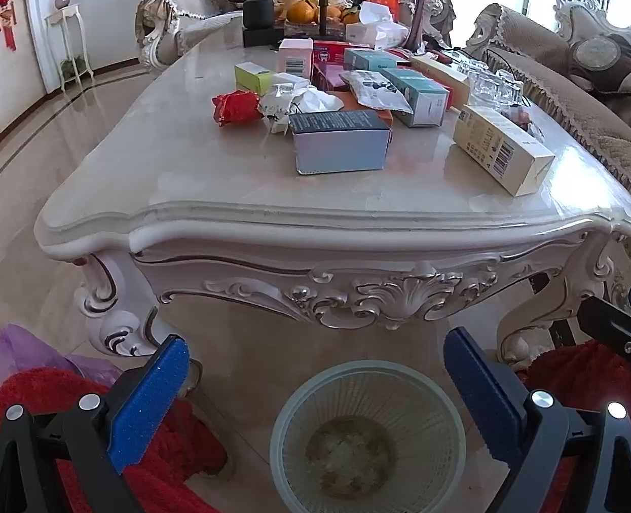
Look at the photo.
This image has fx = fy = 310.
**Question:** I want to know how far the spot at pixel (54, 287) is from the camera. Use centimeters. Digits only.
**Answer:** 75.7

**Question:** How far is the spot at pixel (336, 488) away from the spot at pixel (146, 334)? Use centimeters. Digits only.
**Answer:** 43.3

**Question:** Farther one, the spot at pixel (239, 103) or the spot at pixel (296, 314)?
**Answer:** spot at pixel (296, 314)

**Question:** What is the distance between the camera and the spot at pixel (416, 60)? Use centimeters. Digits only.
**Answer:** 39.3

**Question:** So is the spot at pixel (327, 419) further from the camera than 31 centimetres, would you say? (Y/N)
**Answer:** Y

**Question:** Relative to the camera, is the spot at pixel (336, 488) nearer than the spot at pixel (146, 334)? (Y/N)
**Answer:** N

